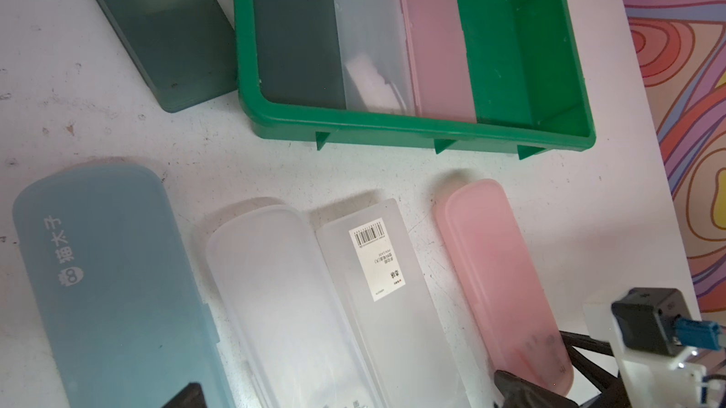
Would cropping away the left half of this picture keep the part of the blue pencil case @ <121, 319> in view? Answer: no
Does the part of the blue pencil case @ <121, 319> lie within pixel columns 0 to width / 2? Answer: yes
